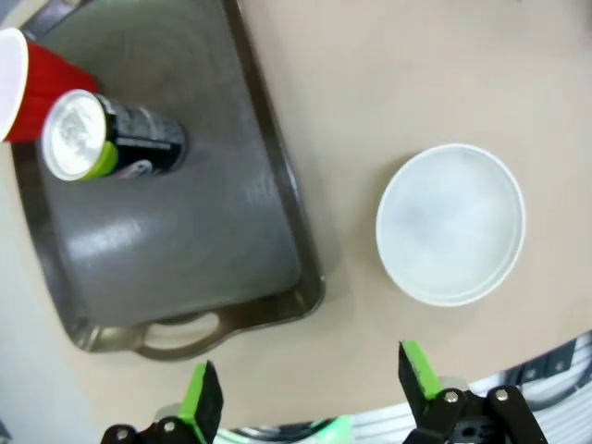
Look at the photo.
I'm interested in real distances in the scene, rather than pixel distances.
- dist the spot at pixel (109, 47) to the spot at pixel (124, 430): 29.2 cm
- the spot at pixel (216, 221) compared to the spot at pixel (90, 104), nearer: the spot at pixel (90, 104)
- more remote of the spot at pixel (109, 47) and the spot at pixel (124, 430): the spot at pixel (109, 47)
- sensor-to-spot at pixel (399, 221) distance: 24.9 cm
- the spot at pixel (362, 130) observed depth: 26.1 cm
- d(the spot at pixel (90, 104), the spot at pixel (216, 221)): 13.4 cm
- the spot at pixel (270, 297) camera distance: 27.1 cm
